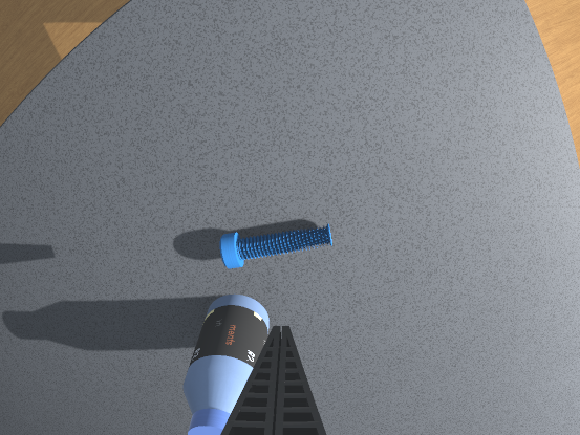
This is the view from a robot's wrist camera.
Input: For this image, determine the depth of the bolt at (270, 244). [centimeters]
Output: 24.5 cm.
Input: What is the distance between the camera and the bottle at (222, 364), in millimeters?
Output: 208 mm.
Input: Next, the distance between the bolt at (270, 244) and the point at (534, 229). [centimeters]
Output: 21.9 cm.
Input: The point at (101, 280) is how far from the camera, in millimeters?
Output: 280 mm.
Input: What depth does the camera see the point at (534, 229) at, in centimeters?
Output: 25.7 cm.
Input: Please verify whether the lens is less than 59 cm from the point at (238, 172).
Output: Yes.
